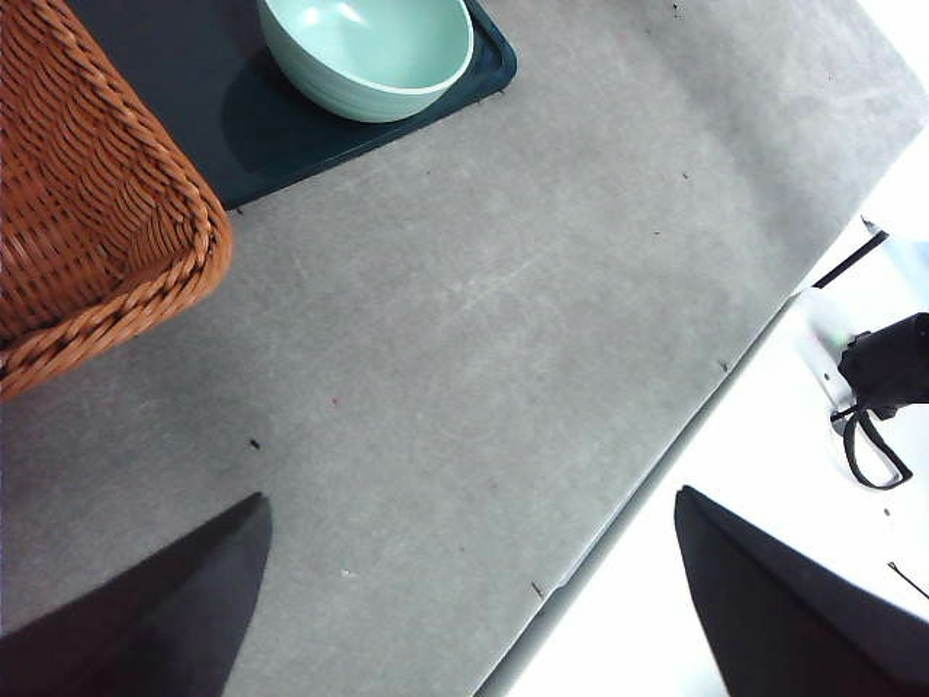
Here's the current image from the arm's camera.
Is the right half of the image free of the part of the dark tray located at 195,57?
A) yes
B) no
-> A
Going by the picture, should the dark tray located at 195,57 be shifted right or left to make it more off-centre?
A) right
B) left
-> B
